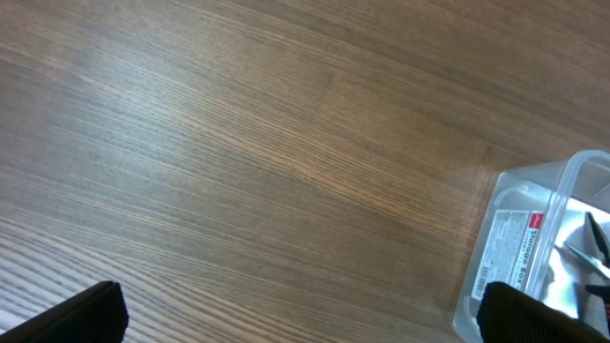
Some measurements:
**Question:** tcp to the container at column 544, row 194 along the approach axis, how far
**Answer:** 17.1 centimeters forward.

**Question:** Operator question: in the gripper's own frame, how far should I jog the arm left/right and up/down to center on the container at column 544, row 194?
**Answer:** You'd move 17.9 centimeters to the right and 6.9 centimeters down.

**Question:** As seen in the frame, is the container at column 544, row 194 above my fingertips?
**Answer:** Yes.

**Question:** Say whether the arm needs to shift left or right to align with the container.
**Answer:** right

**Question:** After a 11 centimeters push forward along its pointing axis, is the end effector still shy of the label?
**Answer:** Yes

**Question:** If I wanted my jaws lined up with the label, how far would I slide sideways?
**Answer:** From here, 16.9 centimeters to the right.

